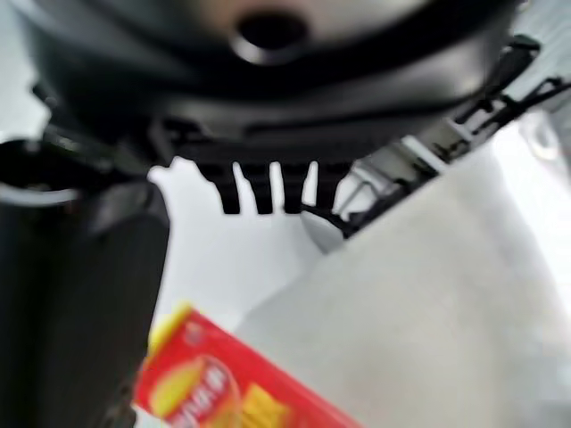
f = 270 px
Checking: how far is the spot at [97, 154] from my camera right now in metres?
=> 0.063
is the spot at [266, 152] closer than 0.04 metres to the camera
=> No.
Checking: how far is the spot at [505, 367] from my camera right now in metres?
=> 0.207
